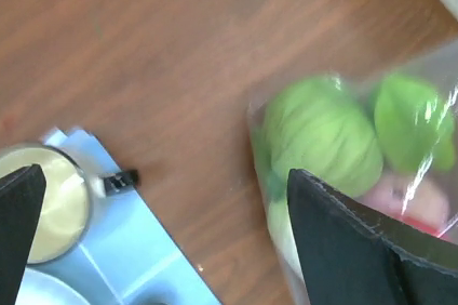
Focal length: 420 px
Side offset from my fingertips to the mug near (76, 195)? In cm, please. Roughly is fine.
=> My estimate is 7 centimetres left.
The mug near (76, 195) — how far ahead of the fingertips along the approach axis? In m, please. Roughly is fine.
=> The mug near (76, 195) is 0.08 metres ahead.
